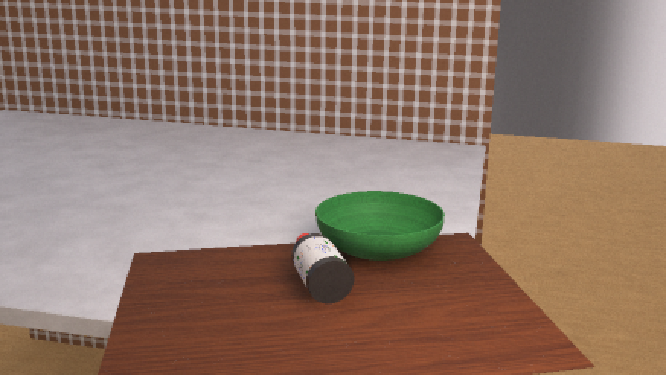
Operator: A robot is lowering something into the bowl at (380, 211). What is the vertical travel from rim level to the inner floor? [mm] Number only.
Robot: 59
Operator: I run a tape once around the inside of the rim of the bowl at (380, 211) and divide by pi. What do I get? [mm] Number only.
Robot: 204
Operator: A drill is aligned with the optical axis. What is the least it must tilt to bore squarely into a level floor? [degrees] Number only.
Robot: 72
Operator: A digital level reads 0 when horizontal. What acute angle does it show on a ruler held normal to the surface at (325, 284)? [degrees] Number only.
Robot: 0
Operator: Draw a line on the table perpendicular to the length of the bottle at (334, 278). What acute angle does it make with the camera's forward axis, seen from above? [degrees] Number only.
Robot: 73
